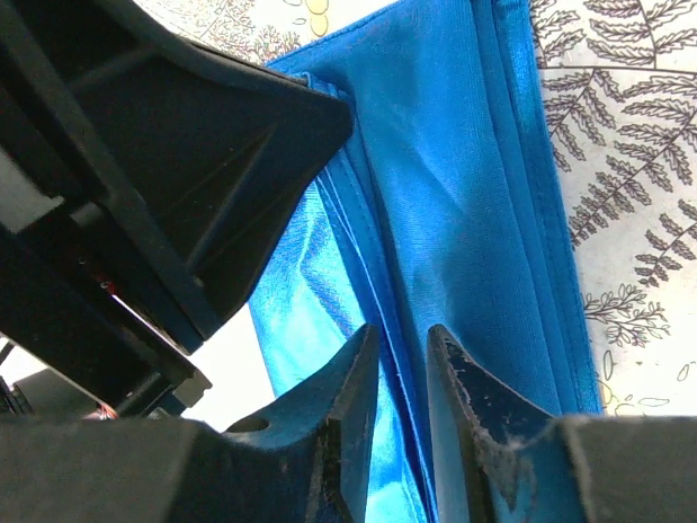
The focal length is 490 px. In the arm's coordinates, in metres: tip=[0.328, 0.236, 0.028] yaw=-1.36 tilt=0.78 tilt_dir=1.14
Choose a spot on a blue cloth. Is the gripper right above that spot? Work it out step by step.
Blue cloth: at (425, 242)
Going straight down, the gripper lands at: (432, 313)
Error right in the image ≈ -0.003 m
Error up in the image ≈ 0.023 m
Image right, in the arm's axes = (cos(yaw), sin(yaw)) = (cos(-1.36), sin(-1.36)) = (0.209, -0.978)
Image up, in the arm's axes = (-sin(yaw), cos(yaw)) = (0.978, 0.209)
Move = error right × image right + error up × image up = -0.003 × (0.209, -0.978) + 0.023 × (0.978, 0.209) = (0.022, 0.008) m
New position = tip + move = (0.328, 0.236) + (0.022, 0.008) = (0.350, 0.244) m
Distance to move = √(0.022² + 0.008²) = 0.023 m
Lined up (within 0.02 m)? 0.023 ≥ 0.02, so no
